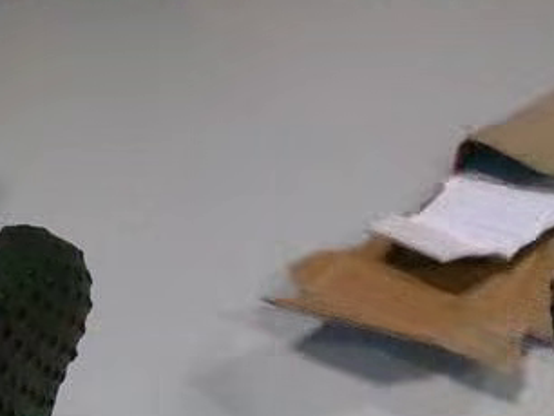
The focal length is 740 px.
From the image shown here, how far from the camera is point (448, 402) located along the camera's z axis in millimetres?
232

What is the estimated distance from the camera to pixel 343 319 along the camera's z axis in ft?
0.804

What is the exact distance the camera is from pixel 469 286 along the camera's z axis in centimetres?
26.6

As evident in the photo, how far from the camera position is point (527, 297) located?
10.21 inches

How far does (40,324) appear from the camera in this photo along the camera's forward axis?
8.4 cm

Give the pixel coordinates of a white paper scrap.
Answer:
(477, 217)

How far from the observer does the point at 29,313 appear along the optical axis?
0.081 m

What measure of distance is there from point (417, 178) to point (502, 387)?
13.8 centimetres

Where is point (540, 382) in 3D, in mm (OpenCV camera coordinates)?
(84, 56, 235)

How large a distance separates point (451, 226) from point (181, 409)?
0.416 ft

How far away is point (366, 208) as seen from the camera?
0.333 meters

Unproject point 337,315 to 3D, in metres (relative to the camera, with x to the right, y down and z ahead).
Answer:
(0.020, 0.036, 0.247)

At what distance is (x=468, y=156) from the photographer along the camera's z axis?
35.5 cm

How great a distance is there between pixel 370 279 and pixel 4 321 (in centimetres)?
20.4
